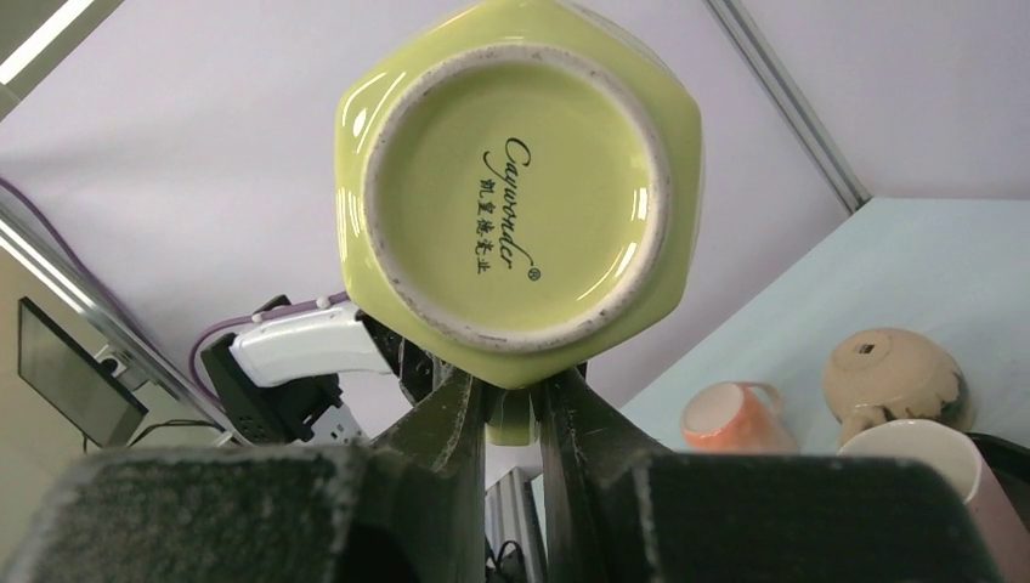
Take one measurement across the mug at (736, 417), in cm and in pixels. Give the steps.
Real size ≈ 9.3 cm
Opposite edges: (680, 417), (777, 417)
Apparent size = 777 − 680 = 97 px
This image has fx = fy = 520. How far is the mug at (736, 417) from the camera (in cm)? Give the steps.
Distance = focal length × real size / apparent size = 520 × 9.3 / 97 = 49.9 cm
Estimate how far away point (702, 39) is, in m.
0.806
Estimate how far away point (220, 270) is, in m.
0.808
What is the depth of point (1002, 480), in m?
0.380
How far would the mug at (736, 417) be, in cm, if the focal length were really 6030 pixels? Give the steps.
Distance = focal length × real size / apparent size = 6030 × 9.3 / 97 = 578.1 cm
